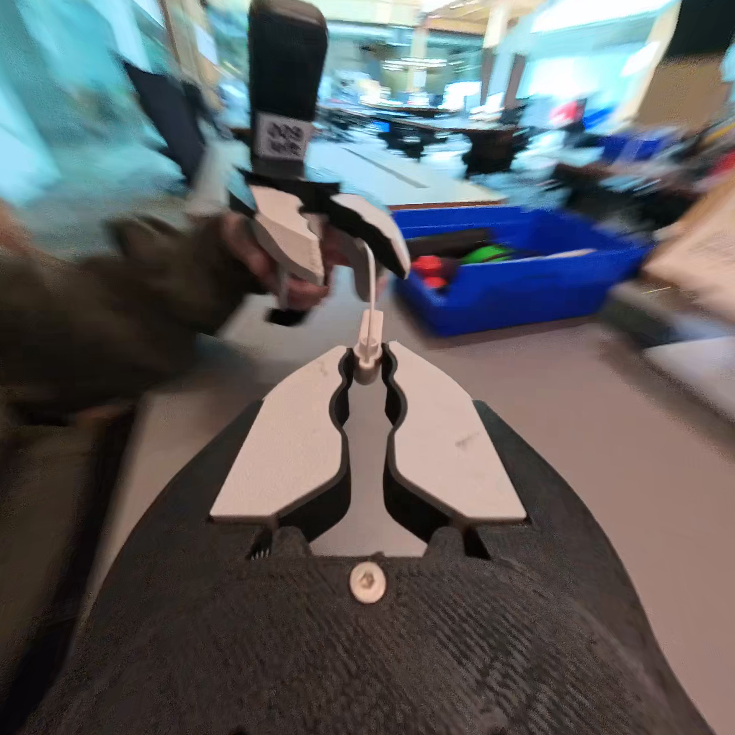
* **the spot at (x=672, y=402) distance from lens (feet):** 1.1
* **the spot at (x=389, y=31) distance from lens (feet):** 15.3
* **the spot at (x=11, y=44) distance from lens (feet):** 10.8
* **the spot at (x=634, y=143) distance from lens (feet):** 5.2
